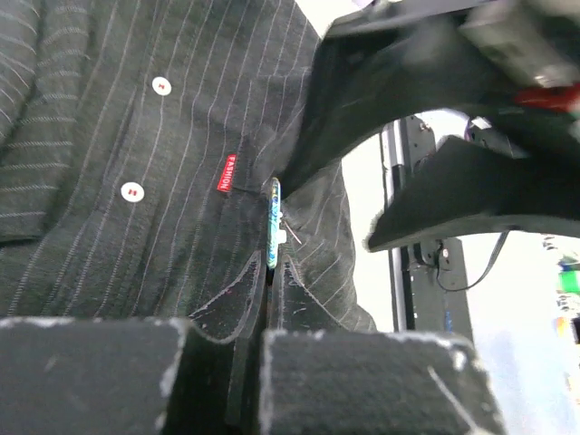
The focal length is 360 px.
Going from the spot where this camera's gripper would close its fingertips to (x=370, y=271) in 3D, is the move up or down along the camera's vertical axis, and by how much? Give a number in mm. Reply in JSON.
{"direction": "down", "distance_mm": 30}

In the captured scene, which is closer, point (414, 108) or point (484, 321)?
point (414, 108)

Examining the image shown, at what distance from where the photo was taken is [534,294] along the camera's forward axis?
0.605 m

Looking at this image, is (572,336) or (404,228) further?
(572,336)

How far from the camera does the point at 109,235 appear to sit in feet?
0.576

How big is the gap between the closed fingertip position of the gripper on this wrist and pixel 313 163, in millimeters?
45

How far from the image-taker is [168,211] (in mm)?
199

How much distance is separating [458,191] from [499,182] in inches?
0.72

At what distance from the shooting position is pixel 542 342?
1.876 ft

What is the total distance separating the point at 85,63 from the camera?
187 mm

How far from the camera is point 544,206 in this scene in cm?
12.8

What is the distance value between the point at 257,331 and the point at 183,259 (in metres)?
0.129

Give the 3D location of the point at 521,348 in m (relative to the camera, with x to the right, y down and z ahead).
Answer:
(0.337, 0.186, 0.508)

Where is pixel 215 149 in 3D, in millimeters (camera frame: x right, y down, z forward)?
(-46, -45, 224)

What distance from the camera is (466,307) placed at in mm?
425

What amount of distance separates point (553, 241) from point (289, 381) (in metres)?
0.944

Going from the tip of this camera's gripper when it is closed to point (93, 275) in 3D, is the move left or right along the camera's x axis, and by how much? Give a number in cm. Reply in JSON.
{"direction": "left", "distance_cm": 8.5}

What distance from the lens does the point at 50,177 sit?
0.161m

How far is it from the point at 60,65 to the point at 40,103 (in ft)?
0.087

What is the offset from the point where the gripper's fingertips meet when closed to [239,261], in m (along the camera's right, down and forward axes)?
(-0.022, 0.006, 0.055)

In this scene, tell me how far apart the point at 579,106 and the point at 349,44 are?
7.6 centimetres

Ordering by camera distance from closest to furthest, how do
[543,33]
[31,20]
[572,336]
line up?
[543,33], [31,20], [572,336]

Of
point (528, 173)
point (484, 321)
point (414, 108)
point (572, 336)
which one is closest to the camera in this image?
point (414, 108)

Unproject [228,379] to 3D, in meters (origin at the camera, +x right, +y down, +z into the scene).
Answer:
(-0.009, 0.023, 0.051)

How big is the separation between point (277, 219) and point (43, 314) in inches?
4.32

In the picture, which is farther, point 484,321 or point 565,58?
point 484,321

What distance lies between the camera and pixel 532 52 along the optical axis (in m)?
0.089
